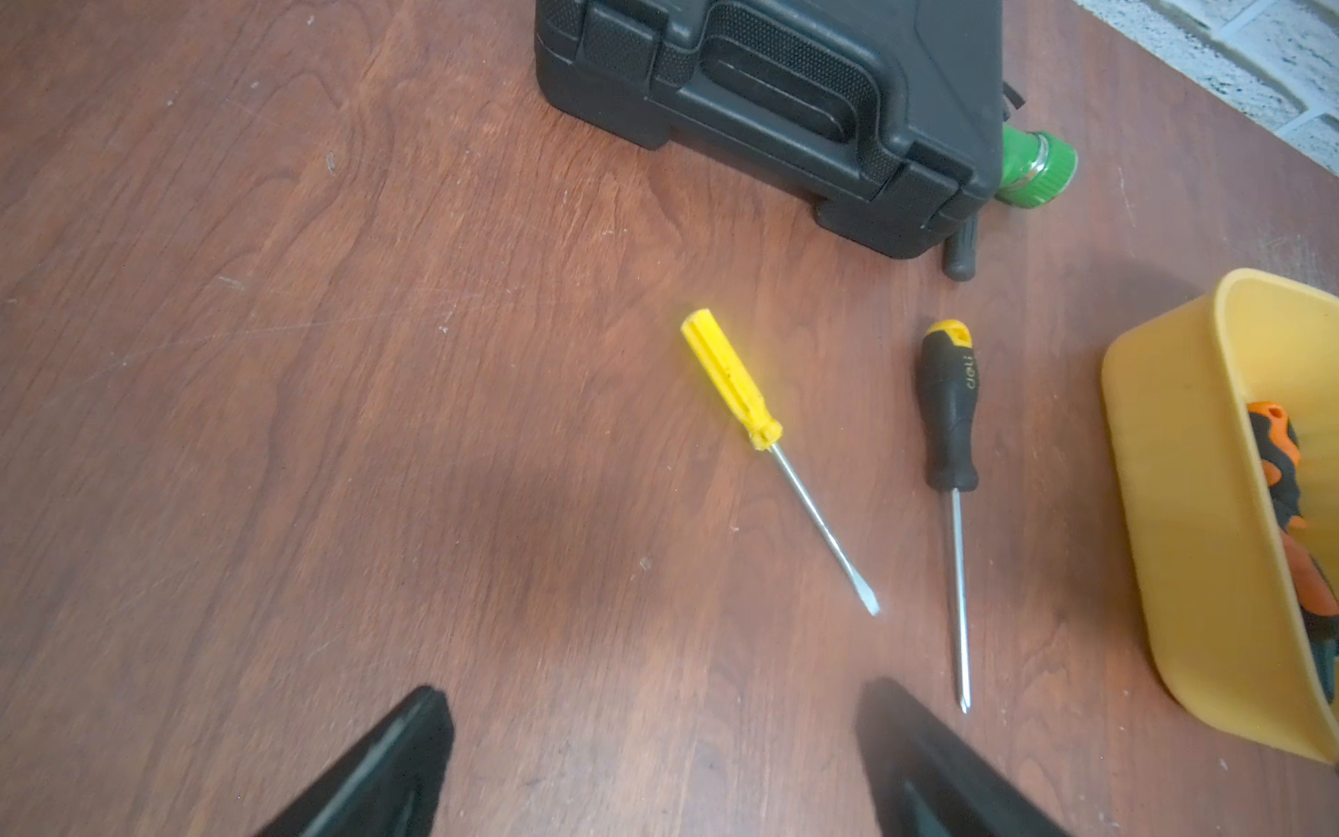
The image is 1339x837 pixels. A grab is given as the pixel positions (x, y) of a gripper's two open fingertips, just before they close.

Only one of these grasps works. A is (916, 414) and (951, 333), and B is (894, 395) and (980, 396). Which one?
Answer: B

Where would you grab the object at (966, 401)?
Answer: [[894, 432], [987, 450]]

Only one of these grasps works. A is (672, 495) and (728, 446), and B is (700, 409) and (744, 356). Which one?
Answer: B

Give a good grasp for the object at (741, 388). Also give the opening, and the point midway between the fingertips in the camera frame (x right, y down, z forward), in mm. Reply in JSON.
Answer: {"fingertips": [[699, 407], [751, 366]], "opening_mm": 36, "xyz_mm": [32, -19, 229]}

